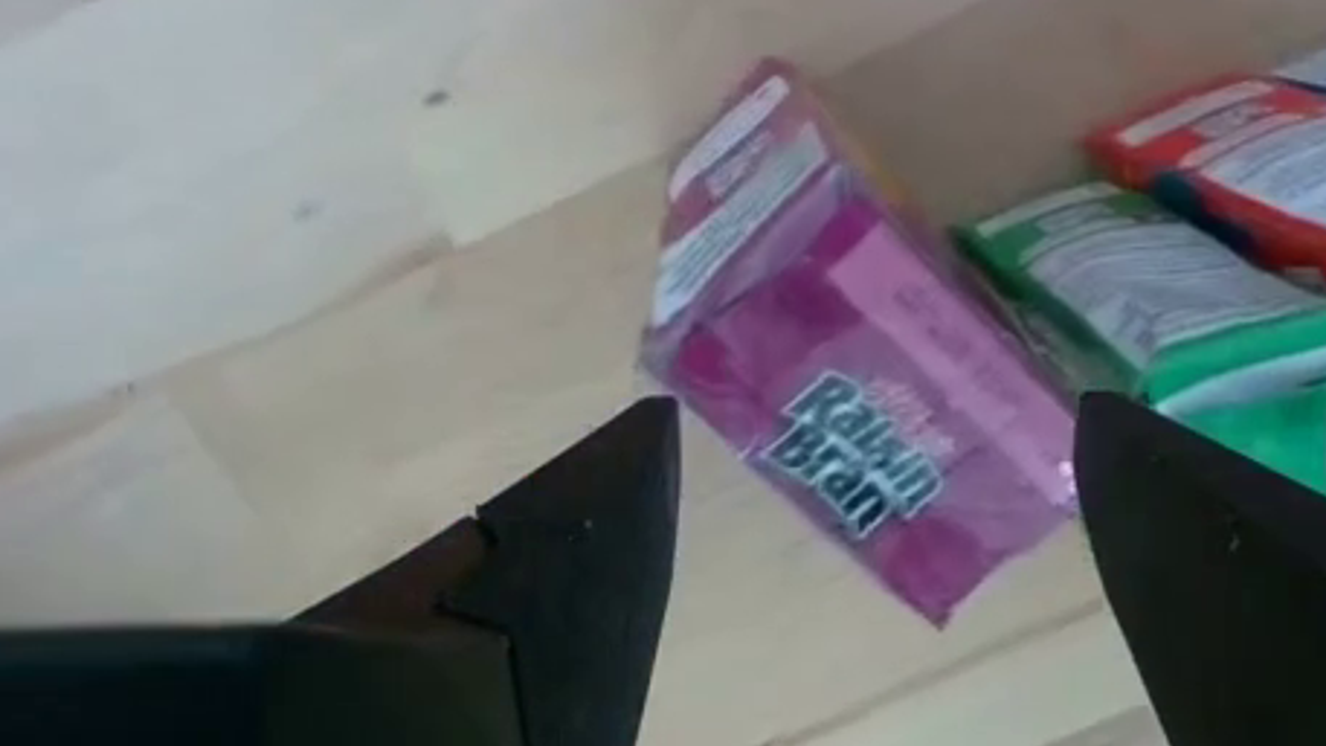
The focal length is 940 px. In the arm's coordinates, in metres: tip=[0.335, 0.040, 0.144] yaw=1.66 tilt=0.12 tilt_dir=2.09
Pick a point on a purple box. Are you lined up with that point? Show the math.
Purple box: at (857, 399)
Spot straight below the gripper: (835, 338)
Error right in the picture ~ 0.003 m
Error up in the picture ~ -0.009 m
Picture right, in the arm's axes = (cos(yaw), sin(yaw)) = (cos(1.66), sin(1.66)) = (-0.089, 0.996)
Picture up, in the arm's axes = (-sin(yaw), cos(yaw)) = (-0.996, -0.089)
Move = error right * picture right + error up * picture up = 0.003 * (-0.089, 0.996) + (-0.009) * (-0.996, -0.089) = (0.009, 0.004) m
Goal = tip + move = (0.335, 0.040) + (0.009, 0.004) = (0.344, 0.044) m
Distance to move = sqrt(0.009**2 + 0.004**2) = 0.010 m
Lined up (within 0.02 m)? 0.010 < 0.02, so yes
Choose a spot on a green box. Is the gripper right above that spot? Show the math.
Green box: at (1162, 297)
Spot straight below the gripper: (835, 338)
Error right in the picture ~ 0.063 m
Error up in the picture ~ -0.006 m, ignoring height (the point only appears above the landing spot because of the viewpoint)
Picture right, in the arm's axes = (cos(yaw), sin(yaw)) = (cos(1.66), sin(1.66)) = (-0.089, 0.996)
Picture up, in the arm's axes = (-sin(yaw), cos(yaw)) = (-0.996, -0.089)
Move = error right * picture right + error up * picture up = 0.063 * (-0.089, 0.996) + (-0.006) * (-0.996, -0.089) = (0.000, 0.063) m
Goal = tip + move = (0.335, 0.040) + (0.000, 0.063) = (0.335, 0.103) m
Distance to move = sqrt(0.000**2 + 0.063**2) = 0.063 m
Lined up (within 0.02 m)? 0.063 >= 0.02, so no
